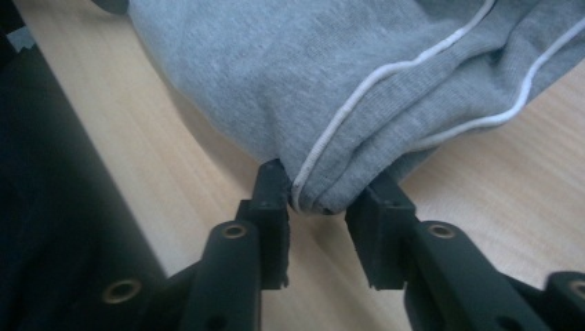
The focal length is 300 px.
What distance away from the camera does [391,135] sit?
8.2 cm

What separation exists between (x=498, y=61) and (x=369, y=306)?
9.4 centimetres

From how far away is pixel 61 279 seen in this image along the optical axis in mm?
148

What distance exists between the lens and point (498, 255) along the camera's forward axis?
114 millimetres

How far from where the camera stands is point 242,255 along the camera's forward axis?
6.2 cm

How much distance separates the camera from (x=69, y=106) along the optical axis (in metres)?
0.181

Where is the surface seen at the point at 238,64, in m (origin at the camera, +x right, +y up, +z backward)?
(-0.018, 0.033, -0.098)

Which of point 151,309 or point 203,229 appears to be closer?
point 151,309

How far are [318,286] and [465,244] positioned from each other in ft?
0.219

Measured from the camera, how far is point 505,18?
9.2cm

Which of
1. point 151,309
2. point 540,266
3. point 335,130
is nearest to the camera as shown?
point 151,309

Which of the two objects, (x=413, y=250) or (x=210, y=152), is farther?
(x=210, y=152)

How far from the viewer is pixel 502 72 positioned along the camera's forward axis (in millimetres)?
91

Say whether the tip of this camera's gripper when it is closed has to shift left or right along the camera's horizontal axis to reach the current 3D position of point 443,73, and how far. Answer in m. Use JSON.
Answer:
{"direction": "right", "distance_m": 0.033}

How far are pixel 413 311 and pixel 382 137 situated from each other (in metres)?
0.043

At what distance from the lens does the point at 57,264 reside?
0.150m

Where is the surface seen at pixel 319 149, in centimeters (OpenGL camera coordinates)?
(0.7, 0.4, -8.2)

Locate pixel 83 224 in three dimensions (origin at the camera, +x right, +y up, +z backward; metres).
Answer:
(-0.112, -0.032, -0.161)

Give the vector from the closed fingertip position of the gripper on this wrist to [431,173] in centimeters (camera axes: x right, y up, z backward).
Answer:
(5.2, 0.3, -1.9)

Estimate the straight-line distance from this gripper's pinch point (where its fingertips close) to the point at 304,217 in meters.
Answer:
0.024

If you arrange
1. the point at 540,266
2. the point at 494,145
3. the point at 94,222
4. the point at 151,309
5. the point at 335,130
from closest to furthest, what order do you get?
the point at 151,309, the point at 335,130, the point at 540,266, the point at 494,145, the point at 94,222

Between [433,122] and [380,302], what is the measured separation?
70mm

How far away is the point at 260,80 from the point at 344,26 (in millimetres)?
30

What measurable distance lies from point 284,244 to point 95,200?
13.6 centimetres

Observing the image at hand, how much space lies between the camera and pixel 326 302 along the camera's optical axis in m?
0.114

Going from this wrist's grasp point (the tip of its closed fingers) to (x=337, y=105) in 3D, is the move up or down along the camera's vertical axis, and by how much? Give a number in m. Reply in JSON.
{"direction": "up", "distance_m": 0.023}
